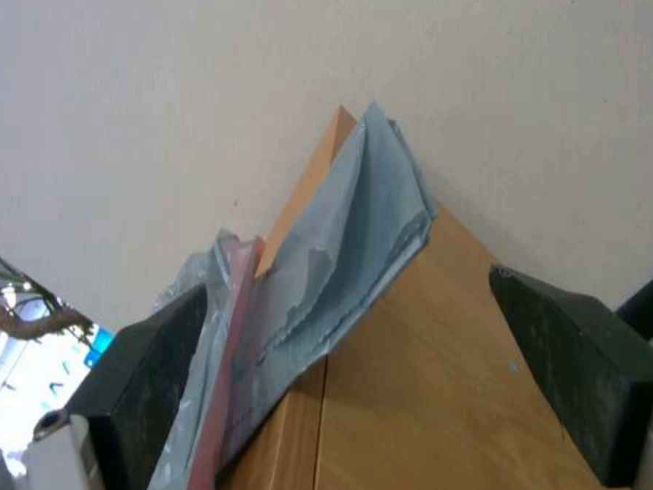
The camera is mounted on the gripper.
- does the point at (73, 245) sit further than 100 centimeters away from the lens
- No.
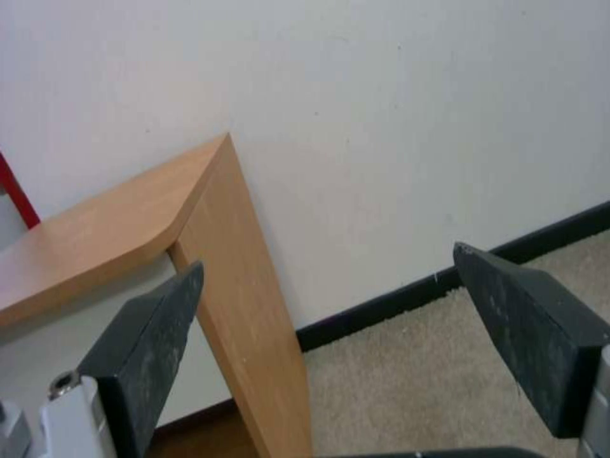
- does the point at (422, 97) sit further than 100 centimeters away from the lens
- No.
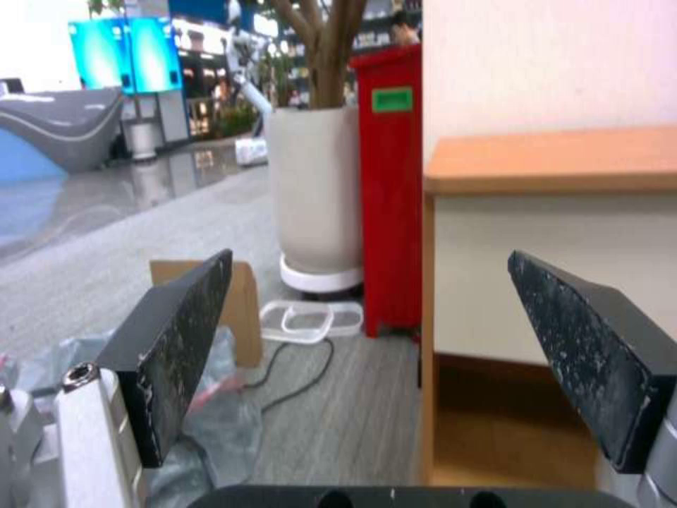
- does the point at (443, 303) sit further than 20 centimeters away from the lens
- Yes.
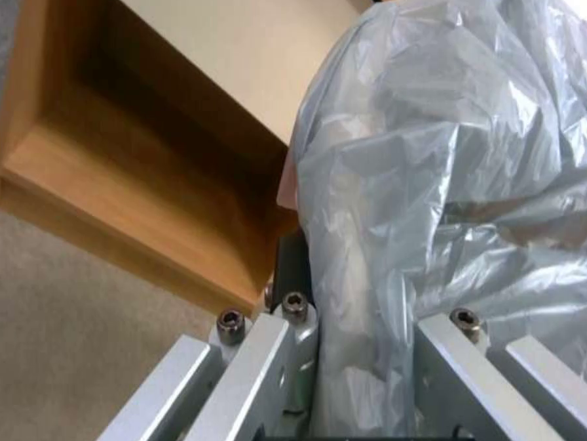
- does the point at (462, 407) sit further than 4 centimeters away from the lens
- Yes.
